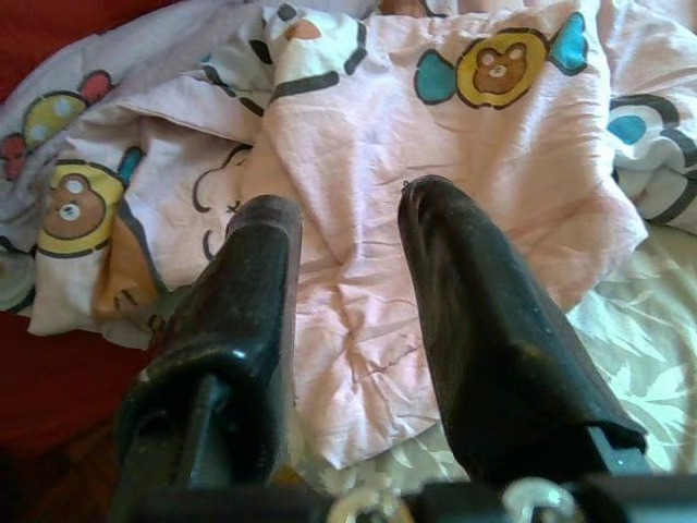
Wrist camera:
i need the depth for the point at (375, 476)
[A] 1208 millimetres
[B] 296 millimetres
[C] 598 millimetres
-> [B] 296 millimetres
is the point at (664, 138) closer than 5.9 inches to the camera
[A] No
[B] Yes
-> [A] No
